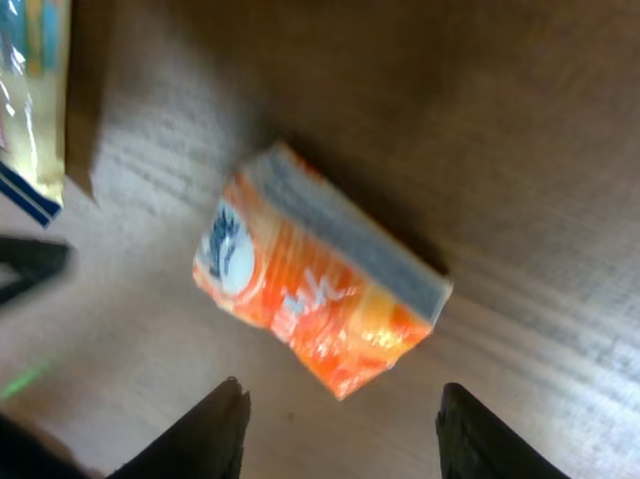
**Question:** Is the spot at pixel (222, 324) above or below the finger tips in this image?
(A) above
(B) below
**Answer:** A

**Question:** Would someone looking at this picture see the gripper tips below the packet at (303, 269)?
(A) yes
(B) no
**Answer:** A

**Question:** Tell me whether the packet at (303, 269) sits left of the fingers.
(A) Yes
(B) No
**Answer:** A

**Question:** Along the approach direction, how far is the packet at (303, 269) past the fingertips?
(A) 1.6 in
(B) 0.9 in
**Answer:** A

